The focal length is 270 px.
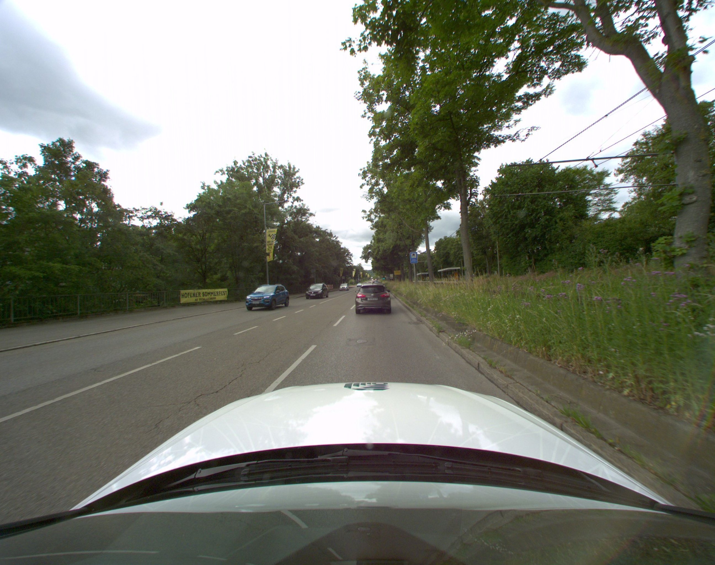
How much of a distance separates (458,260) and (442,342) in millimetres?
57338

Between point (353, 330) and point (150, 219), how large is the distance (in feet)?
70.6

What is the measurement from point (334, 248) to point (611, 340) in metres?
68.7

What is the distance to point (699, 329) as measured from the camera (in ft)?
7.53

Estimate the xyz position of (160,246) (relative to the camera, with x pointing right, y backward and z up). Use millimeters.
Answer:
(-14768, -19525, 2459)

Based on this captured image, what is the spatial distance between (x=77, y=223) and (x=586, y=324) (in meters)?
19.8

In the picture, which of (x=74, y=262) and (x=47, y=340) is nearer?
(x=47, y=340)

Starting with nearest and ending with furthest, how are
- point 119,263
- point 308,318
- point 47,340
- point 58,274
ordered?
point 47,340
point 308,318
point 58,274
point 119,263

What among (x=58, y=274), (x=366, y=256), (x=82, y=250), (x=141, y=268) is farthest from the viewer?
(x=366, y=256)

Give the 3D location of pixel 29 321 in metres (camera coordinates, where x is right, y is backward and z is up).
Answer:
(-14.22, -11.44, -1.71)

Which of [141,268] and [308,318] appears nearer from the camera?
[308,318]

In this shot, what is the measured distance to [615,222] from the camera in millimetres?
19864

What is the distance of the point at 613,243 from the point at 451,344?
2165 centimetres

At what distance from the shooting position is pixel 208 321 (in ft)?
36.1

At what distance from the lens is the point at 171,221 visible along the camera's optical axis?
21450 millimetres

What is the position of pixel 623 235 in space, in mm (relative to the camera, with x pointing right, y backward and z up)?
(18589, -19102, 3202)

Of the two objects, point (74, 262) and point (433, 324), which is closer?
point (433, 324)

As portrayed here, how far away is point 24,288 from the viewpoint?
35.9 feet

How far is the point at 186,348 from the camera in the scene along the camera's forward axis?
642 cm

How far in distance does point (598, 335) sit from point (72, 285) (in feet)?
79.2

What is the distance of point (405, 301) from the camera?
17.3 meters

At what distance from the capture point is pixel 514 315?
15.1 ft

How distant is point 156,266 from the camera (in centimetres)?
1886
